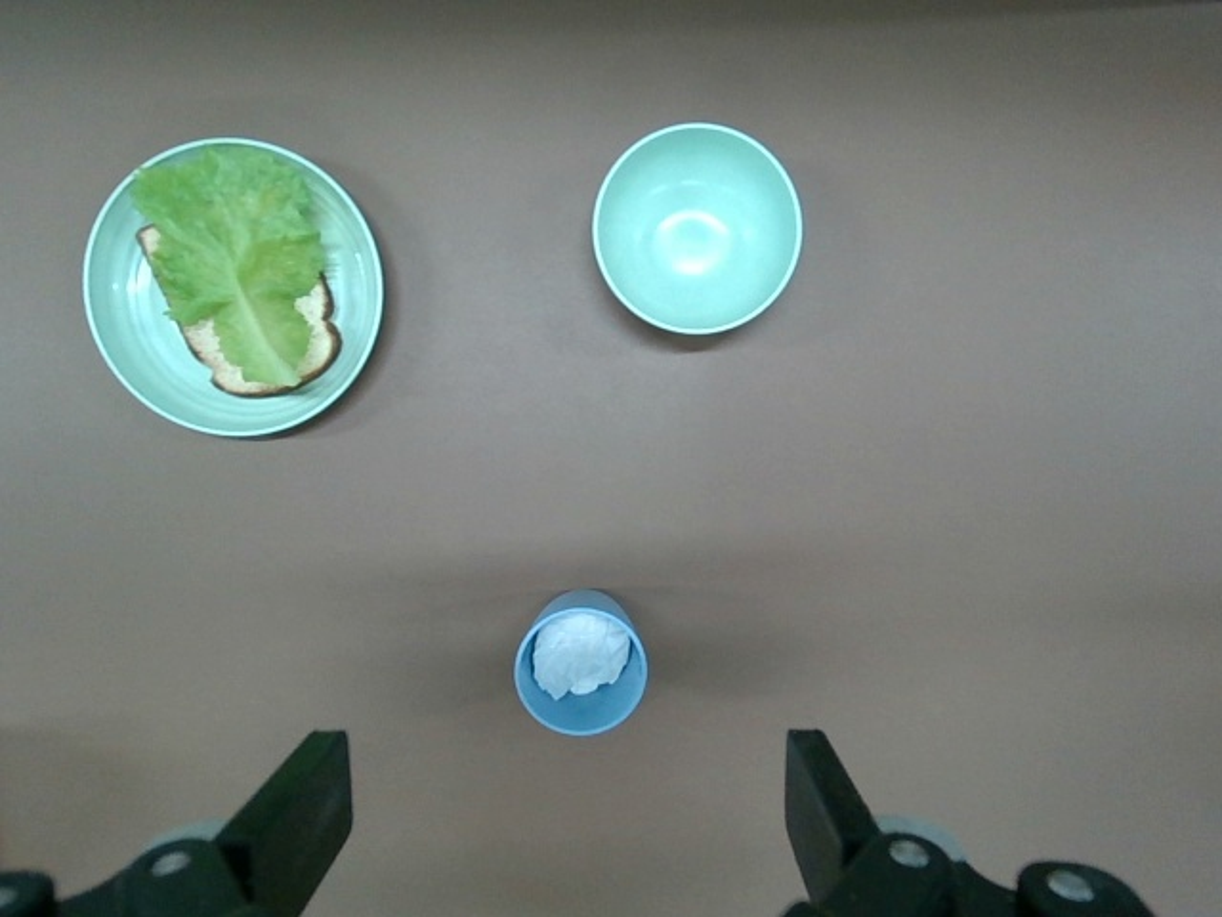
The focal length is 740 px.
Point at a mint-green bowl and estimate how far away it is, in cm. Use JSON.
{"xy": [697, 211], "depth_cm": 51.3}
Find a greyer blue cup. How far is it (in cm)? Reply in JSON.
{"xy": [587, 715], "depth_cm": 47.6}
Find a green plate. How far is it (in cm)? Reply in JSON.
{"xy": [142, 344], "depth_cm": 50.4}
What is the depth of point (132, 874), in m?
0.10
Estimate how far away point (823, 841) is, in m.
0.12
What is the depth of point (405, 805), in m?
0.55
